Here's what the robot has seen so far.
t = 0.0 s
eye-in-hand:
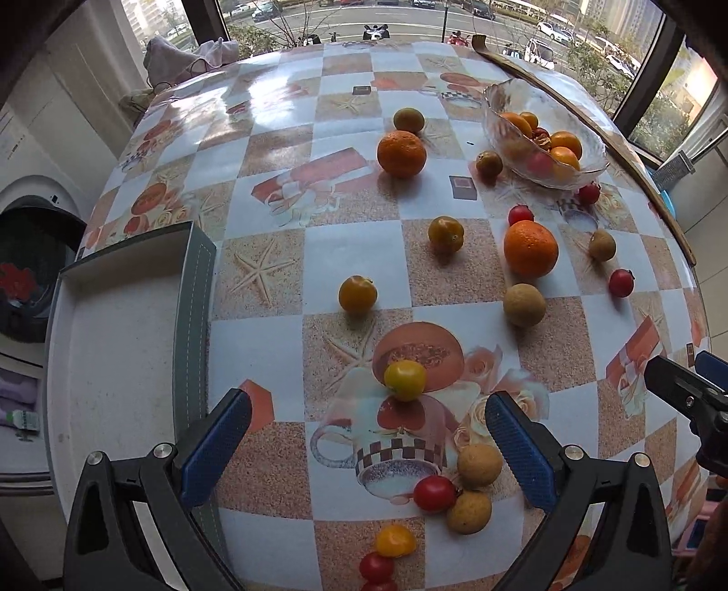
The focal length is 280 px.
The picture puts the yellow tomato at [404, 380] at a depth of 13.7 cm.
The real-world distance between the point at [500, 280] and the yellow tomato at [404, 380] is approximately 9.3 cm.
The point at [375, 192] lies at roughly 19.3 cm from the camera.
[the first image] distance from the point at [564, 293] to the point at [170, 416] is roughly 28.5 cm
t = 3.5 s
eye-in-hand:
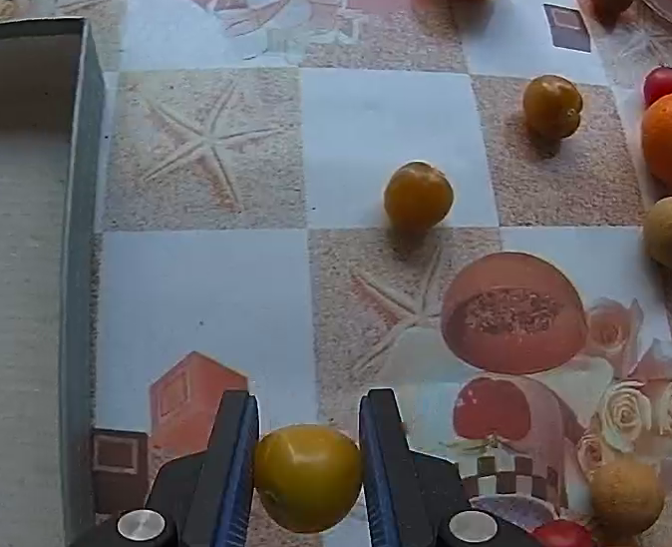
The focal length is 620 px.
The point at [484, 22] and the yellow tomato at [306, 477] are 20.0 cm apart.
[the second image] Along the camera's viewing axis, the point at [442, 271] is 19.7 cm out.
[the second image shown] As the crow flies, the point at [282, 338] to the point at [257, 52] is 10.5 cm.
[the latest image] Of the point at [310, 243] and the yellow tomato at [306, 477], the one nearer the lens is the yellow tomato at [306, 477].
